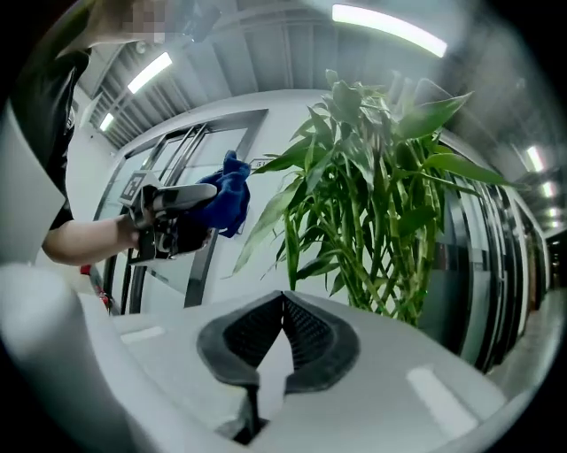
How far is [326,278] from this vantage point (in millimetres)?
586

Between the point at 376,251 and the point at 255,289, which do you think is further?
the point at 255,289

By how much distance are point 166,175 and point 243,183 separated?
1.604m

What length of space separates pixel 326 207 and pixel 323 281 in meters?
0.424

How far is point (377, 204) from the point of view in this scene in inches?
8.90

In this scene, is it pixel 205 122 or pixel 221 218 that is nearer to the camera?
pixel 221 218

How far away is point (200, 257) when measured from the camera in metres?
0.744

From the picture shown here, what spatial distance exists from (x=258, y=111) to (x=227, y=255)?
150.3cm

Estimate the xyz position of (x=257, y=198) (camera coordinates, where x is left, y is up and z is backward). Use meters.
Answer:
(0.172, 0.170, -0.827)

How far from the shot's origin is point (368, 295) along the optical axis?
0.252 meters

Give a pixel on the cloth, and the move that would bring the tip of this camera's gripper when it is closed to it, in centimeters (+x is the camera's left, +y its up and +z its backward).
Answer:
(226, 203), offset (7.5, 8.4, -7.1)

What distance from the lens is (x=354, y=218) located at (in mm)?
288

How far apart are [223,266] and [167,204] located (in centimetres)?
64.9

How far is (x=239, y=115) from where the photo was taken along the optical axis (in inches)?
47.92

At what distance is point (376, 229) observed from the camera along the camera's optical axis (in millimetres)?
230

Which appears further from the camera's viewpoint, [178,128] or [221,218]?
[178,128]

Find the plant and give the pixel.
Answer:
[372, 204]

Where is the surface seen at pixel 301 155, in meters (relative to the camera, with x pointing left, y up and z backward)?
(-0.040, 0.163, -0.288)

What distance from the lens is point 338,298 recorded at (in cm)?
58.2
